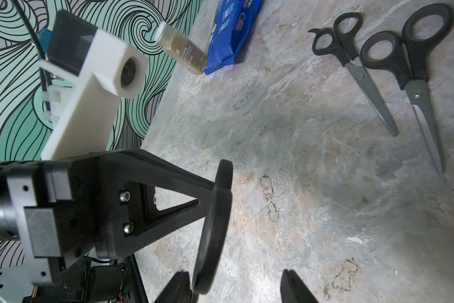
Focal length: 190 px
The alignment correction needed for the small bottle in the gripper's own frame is 10.8 cm left and 12.3 cm up.
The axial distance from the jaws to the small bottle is 37.5 cm.
